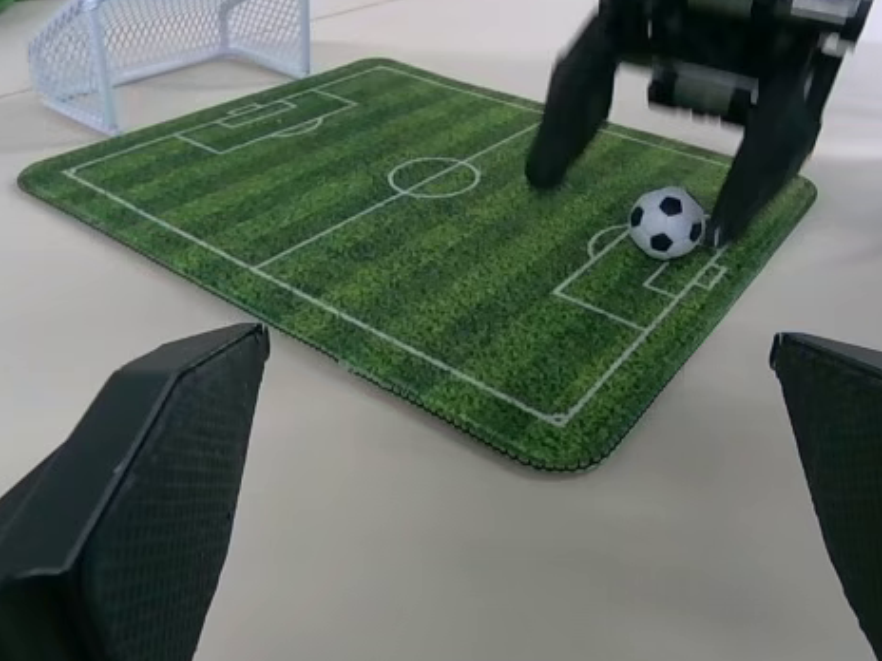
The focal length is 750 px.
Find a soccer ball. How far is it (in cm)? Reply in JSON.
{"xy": [666, 221], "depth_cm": 23.9}
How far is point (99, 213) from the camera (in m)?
0.255
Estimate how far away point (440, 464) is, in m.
0.170
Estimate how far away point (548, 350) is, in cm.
20.2
